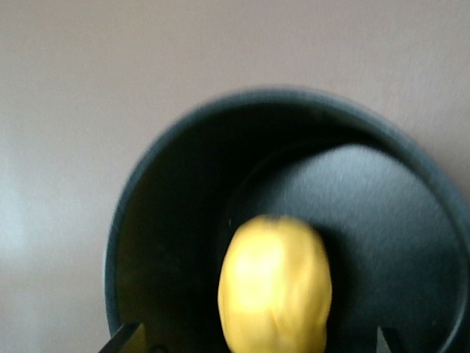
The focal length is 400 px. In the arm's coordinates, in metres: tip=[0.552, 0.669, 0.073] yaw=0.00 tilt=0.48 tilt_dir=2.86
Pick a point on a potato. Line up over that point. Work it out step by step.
Potato: at (274, 297)
Where the gripper would land: (287, 320)
Gap right in the picture ~ -0.006 m
Gap up in the picture ~ 0.010 m
Picture right, in the arm's axes = (cos(yaw), sin(yaw)) = (cos(0.00), sin(0.00)) = (1.000, 0.000)
Picture up, in the arm's axes = (-sin(yaw), cos(yaw)) = (0.000, 1.000)
Move = gap right * picture right + gap up * picture up = -0.006 * (1.000, 0.000) + 0.010 * (0.000, 1.000) = (-0.006, 0.010) m
Goal = tip + move = (0.552, 0.669) + (-0.006, 0.010) = (0.546, 0.679) m
Length of the move = sqrt((-0.006)**2 + 0.010**2) = 0.012 m
Lined up before the move (within 0.02 m)? 0.012 < 0.02, so yes
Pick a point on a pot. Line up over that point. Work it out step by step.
Pot: at (166, 242)
Where the gripper would land: (287, 320)
Gap right in the picture ~ -0.081 m
Gap up in the picture ~ 0.032 m
Picture right, in the arm's axes = (cos(yaw), sin(yaw)) = (cos(0.00), sin(0.00)) = (1.000, 0.000)
Picture up, in the arm's axes = (-sin(yaw), cos(yaw)) = (0.000, 1.000)
Move = gap right * picture right + gap up * picture up = -0.081 * (1.000, 0.000) + 0.032 * (0.000, 1.000) = (-0.081, 0.032) m
Goal = tip + move = (0.552, 0.669) + (-0.081, 0.032) = (0.471, 0.701) m
Length of the move = sqrt((-0.081)**2 + 0.032**2) = 0.087 m
Lined up before the move (within 0.02 m)? 0.087 >= 0.02, so no
